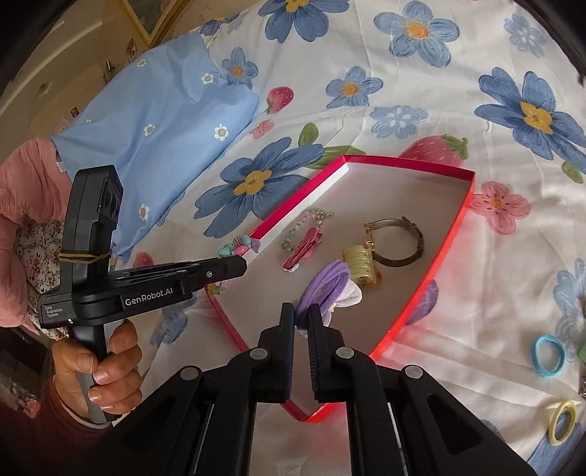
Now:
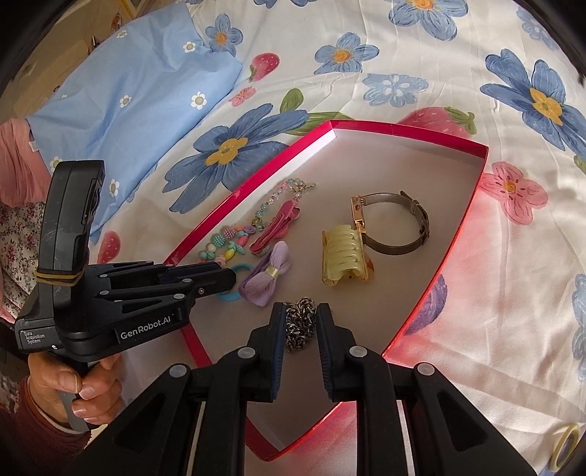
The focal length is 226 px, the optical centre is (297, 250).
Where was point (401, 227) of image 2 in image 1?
[402, 244]
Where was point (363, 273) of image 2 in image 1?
[373, 280]
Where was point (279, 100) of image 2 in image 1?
[297, 134]
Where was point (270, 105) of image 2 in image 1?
[289, 139]
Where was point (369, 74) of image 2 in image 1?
[375, 108]
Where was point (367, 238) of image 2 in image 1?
[375, 254]
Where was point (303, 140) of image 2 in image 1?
[322, 173]
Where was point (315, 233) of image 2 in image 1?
[335, 253]
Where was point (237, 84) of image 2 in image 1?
[255, 116]
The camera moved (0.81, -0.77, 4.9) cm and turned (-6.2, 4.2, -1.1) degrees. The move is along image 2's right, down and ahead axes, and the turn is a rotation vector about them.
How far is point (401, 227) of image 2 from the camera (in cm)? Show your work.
Match in image 1: (402, 244)
Lens distortion: too large to triangulate
Estimated depth ≈ 15.8 cm
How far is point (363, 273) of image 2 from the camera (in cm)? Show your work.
Match in image 1: (373, 280)
Lens distortion: small
Corrected for the turn = (373, 280) rotated by (6.2, -4.2, 1.1) degrees = (354, 256)
Parallax in y = 256 − 273 = -17 px
Pixels from centre = 256 − 250 = 6 px
Depth = (focal length × move down − pixels from centre × move ahead) ÷ parallax = (226 × (-0.77) − 6 × 4.9) ÷ (-17) = (-174.02 − 29.4) ÷ (-17) = -203.42 ÷ (-17) = 12.0 cm
